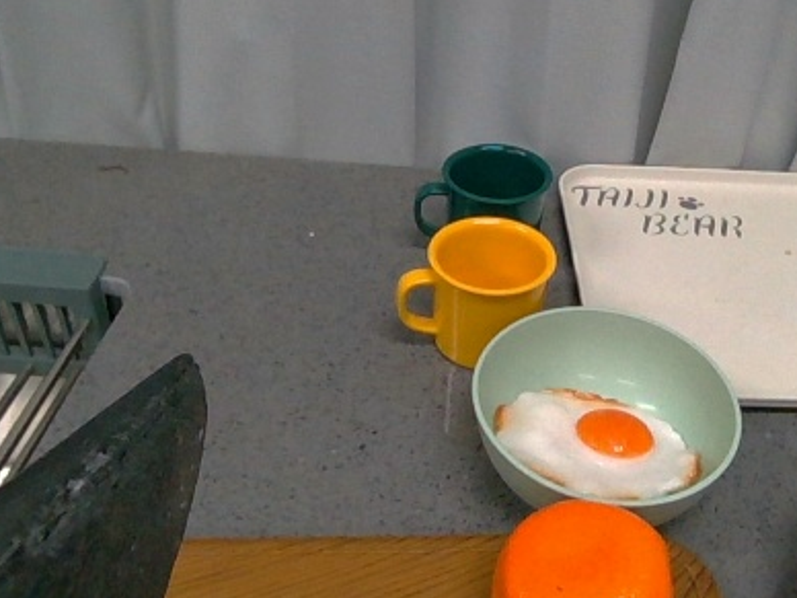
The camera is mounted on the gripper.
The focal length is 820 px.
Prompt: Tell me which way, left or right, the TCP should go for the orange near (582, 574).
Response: Right, that's it.

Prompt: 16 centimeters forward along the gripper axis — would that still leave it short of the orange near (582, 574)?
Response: no

